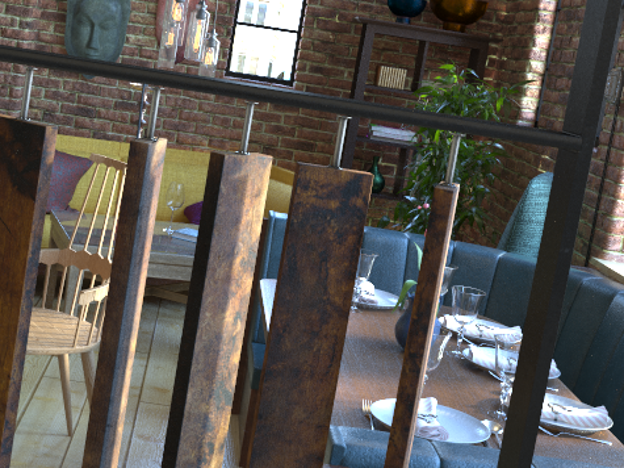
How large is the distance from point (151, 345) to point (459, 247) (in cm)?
166

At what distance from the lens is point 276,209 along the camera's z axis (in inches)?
248

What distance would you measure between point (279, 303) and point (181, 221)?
5.67m

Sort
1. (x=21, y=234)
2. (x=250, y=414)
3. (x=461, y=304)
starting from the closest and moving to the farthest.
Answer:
(x=21, y=234) < (x=461, y=304) < (x=250, y=414)

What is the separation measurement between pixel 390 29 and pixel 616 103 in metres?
1.98

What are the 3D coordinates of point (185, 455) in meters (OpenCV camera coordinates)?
(-0.10, 0.17, 0.91)

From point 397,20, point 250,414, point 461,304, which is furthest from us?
point 397,20

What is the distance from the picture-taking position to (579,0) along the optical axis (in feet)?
17.8

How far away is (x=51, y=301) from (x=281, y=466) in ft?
15.6

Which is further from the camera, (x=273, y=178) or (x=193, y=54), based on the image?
(x=273, y=178)

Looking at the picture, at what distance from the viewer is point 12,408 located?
0.90m

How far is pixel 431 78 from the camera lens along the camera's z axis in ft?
22.4

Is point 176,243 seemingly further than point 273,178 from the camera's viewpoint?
No

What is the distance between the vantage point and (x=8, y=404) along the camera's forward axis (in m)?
0.89

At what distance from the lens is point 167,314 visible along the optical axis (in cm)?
594

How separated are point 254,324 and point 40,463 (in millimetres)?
964

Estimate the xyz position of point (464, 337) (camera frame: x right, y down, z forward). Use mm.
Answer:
(458, 310, 3587)

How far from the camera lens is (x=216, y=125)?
679 centimetres

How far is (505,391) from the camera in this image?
2.85 m

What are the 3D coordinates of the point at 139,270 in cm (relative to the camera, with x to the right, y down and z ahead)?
(-13, 3, 90)

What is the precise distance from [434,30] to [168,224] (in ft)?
6.27

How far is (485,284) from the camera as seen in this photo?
4345 millimetres

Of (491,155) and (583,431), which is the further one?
(491,155)
